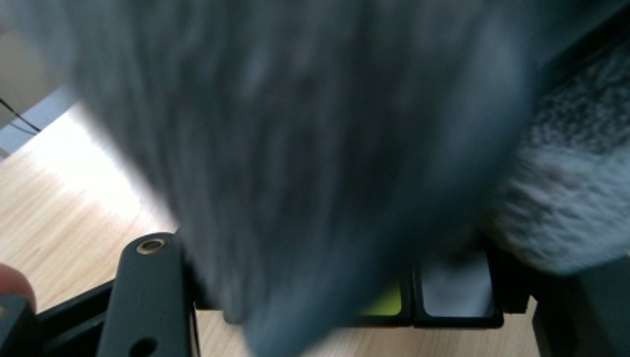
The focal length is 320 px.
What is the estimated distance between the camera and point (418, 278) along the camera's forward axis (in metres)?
0.09

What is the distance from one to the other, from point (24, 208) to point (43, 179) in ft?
0.12

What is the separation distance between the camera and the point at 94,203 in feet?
0.94

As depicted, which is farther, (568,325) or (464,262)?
(464,262)

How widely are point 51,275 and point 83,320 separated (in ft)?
0.73

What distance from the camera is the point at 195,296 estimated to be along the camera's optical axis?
8.6cm

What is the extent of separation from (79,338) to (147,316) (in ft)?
0.08

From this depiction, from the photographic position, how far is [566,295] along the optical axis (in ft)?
0.22

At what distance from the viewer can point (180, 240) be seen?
84 millimetres

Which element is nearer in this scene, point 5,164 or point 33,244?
point 33,244

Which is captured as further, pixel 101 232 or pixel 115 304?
pixel 101 232

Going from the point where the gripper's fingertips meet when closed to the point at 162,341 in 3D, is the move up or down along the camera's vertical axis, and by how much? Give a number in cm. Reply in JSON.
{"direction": "down", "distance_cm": 2.2}

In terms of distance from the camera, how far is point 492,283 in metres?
0.09

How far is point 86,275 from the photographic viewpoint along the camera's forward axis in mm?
236

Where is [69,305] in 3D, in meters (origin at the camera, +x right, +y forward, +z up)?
(-0.060, 0.078, -0.031)

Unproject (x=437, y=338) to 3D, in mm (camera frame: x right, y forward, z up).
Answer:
(60, 156, -78)

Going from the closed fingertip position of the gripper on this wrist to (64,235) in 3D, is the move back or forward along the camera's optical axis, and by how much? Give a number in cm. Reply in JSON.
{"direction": "forward", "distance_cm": 15.6}

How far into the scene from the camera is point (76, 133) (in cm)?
37.2

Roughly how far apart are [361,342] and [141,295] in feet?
0.42

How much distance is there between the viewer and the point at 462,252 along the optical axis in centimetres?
9.0

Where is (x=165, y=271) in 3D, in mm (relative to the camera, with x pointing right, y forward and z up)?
(-35, 76, -22)

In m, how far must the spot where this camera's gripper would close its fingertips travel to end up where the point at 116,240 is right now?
0.22

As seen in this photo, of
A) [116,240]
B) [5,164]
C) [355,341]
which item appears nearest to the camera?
[355,341]

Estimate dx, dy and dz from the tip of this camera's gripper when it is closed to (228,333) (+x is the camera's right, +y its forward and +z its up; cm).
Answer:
(-5.9, 7.0, -8.1)

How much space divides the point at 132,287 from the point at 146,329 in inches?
0.55

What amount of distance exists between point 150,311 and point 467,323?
7.7 cm

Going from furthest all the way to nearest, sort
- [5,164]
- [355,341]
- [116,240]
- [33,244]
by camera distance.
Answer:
[5,164] > [33,244] > [116,240] > [355,341]
